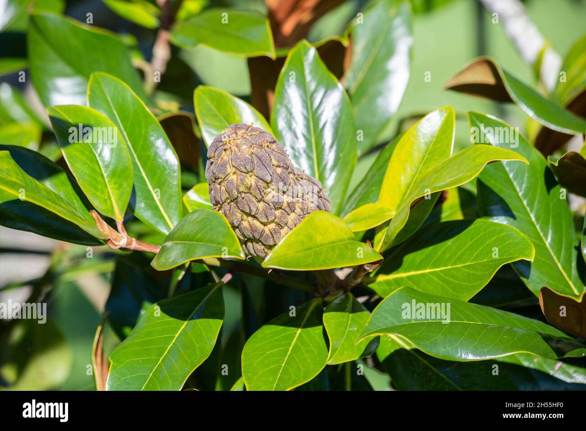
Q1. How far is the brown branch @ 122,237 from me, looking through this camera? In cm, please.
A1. About 43.1 centimetres.

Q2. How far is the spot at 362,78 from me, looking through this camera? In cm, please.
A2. About 59.1 centimetres.

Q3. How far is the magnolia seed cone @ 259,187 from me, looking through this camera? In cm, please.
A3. About 39.9 centimetres.

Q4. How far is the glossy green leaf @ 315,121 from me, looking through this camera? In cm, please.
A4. About 50.6 centimetres.

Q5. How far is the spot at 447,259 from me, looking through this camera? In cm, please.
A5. About 43.0 centimetres.

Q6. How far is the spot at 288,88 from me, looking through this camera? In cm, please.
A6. About 50.6 centimetres.

